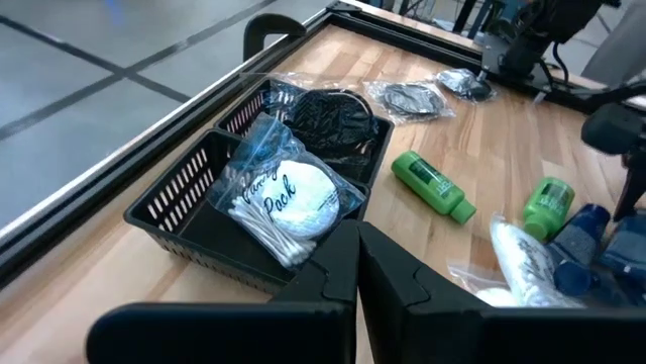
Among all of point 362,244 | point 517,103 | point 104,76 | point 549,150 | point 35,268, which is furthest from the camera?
point 104,76

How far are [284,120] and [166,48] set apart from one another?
246.8 centimetres

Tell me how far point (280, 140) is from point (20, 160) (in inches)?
68.08

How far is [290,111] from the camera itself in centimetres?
33.9

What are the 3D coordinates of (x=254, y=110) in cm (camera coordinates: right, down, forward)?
(-7.8, -8.2, 36.5)

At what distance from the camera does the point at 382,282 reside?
0.07 meters

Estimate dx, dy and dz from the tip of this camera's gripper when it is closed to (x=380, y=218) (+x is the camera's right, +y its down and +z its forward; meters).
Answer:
(0.047, 0.017, 0.229)

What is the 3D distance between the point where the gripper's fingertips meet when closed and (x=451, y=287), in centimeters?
4.9

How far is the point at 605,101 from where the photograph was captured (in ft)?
1.92

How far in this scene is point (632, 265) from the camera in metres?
0.31

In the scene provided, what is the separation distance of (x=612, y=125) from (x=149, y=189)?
1.440 feet

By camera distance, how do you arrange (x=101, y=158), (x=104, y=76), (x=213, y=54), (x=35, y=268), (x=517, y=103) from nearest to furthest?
(x=35, y=268), (x=517, y=103), (x=101, y=158), (x=104, y=76), (x=213, y=54)

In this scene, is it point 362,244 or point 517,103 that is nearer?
point 362,244

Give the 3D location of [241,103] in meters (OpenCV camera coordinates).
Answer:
(-0.087, -0.084, 0.343)

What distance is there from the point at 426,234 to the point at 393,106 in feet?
0.74

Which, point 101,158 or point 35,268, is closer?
point 35,268

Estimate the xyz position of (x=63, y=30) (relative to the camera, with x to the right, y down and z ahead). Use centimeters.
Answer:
(-184.2, -107.7, 227.3)

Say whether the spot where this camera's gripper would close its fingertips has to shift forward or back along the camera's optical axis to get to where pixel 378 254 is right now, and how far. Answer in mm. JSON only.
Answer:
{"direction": "back", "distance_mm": 30}

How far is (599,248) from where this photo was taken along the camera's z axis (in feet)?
1.15

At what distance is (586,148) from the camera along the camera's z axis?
51.9 cm

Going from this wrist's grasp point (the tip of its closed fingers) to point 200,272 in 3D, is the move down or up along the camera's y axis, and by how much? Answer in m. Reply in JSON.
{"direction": "down", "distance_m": 0.053}

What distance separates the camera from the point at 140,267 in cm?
25.8

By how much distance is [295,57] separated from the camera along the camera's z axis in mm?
552

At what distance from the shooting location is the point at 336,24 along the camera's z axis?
0.68 metres

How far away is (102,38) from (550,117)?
277.1cm

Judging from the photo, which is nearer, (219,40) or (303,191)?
(303,191)

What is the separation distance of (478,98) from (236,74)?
401 mm
